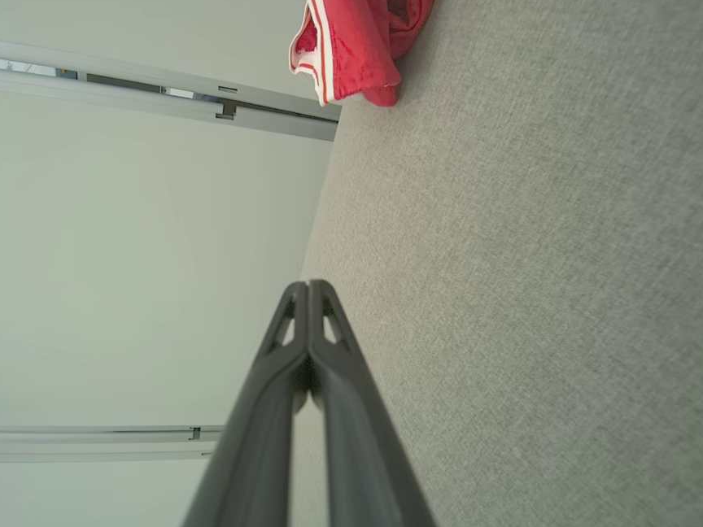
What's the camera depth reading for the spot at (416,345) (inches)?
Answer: 10.1
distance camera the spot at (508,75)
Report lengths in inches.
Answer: 8.1
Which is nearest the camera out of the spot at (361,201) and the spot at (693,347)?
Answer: spot at (693,347)
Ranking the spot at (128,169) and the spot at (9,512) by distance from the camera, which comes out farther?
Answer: spot at (9,512)
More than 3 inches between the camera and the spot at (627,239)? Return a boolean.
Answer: True
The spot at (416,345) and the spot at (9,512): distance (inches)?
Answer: 45.9
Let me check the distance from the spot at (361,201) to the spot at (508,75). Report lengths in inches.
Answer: 6.7
